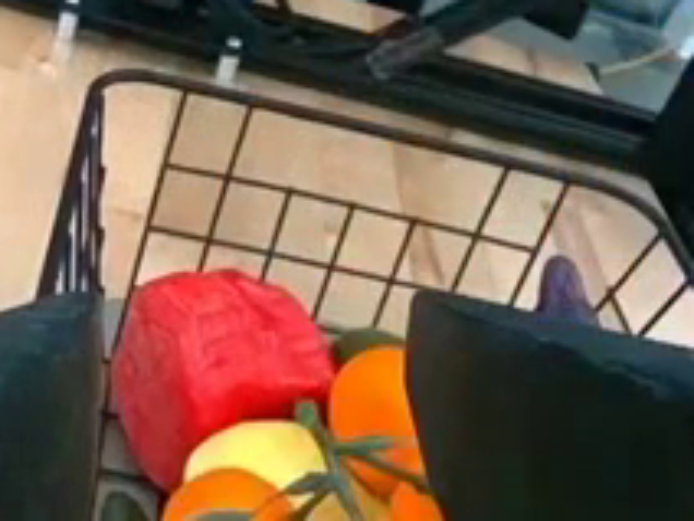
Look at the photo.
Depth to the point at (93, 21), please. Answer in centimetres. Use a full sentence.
The point at (93, 21) sits 68.0 centimetres from the camera.
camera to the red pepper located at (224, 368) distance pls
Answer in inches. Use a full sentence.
Measured from the camera, the red pepper located at (224, 368) is 14.2 inches away.
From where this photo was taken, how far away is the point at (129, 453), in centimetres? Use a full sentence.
From the viewpoint of this photo, the point at (129, 453) is 39.1 centimetres away.
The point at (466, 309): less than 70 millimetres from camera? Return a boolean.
False
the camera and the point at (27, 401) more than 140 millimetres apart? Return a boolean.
False
